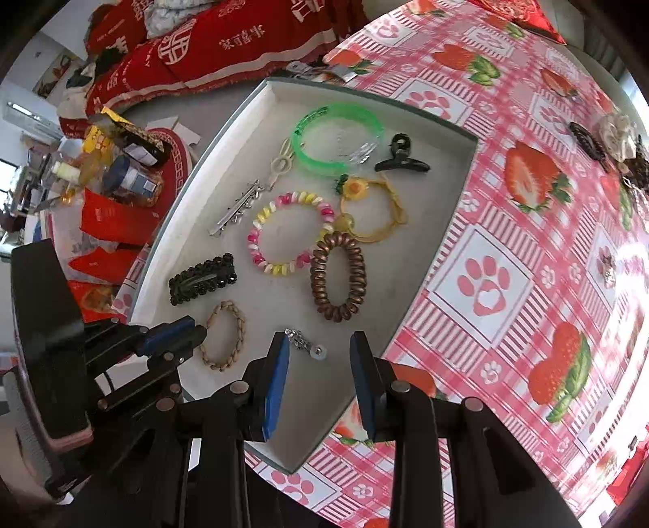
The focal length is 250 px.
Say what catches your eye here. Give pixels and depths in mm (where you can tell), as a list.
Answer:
- strawberry-print tablecloth (507,264): 155 mm
- tan braided hair tie (239,325)
- white tray (424,223): 169 mm
- small silver charm (301,341): 181 mm

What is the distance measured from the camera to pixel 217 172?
217 mm

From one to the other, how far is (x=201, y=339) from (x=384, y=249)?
160 mm

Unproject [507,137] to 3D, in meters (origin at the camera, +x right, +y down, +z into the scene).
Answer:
(0.184, -0.136, 0.161)

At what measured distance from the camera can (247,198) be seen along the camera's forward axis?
20.3 centimetres

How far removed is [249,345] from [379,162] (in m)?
0.177

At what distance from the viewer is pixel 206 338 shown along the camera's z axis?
0.666 ft

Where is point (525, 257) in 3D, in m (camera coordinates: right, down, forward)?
(0.169, -0.016, 0.150)

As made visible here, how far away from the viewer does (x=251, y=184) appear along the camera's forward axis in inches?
8.25

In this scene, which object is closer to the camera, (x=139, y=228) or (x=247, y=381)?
(x=247, y=381)

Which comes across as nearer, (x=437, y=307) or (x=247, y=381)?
(x=247, y=381)

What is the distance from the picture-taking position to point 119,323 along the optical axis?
149 mm

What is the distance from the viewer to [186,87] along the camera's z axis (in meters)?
0.903

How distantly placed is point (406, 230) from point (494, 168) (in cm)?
11.0

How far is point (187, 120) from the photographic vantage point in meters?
1.017

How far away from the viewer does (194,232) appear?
8.77 inches

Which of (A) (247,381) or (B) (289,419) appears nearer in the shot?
(A) (247,381)

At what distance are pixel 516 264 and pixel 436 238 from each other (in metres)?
0.076
